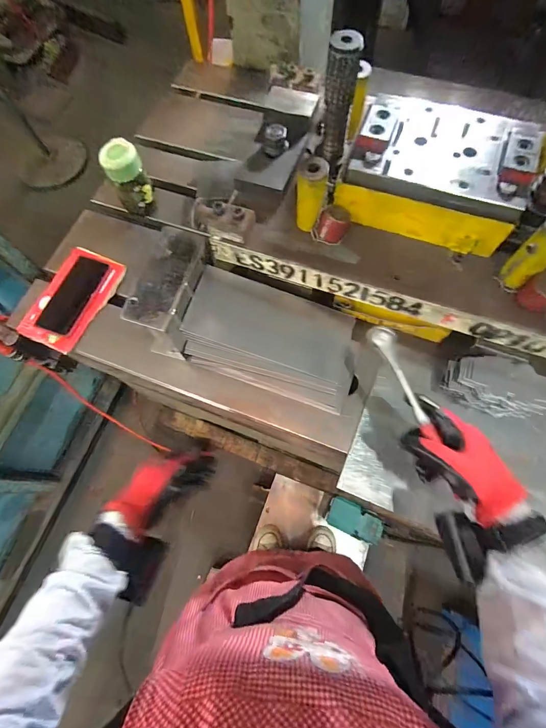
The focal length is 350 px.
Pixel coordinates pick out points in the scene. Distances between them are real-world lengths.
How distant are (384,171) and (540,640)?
0.518 metres

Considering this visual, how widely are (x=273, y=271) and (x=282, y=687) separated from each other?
48.2cm

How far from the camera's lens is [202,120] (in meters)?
0.840

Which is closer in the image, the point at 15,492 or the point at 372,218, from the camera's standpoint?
the point at 372,218

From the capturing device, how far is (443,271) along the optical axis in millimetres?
486

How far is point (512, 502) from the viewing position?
360mm

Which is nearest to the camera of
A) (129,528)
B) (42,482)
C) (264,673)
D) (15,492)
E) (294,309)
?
(264,673)

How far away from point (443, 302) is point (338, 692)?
44.5cm

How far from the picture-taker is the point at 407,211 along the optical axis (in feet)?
1.563

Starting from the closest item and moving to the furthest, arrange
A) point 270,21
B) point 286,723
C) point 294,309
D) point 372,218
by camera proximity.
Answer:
point 286,723 < point 372,218 < point 294,309 < point 270,21

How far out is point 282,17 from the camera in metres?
0.758

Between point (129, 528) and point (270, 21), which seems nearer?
point (129, 528)

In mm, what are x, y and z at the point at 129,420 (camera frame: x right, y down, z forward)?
(-700, 277, 1694)

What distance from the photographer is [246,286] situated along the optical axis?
593 mm

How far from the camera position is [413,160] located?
18.02 inches

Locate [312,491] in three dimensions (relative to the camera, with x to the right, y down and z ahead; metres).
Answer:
(0.149, 0.483, 1.312)

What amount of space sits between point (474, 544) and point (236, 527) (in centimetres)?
105.9

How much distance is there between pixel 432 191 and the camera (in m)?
0.447

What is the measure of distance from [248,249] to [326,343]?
20.0 cm

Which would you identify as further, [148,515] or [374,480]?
[374,480]

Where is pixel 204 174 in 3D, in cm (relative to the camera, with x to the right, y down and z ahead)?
(-14.2, -39.5, 72.3)

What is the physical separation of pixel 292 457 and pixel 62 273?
937 millimetres

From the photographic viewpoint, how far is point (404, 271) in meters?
0.499
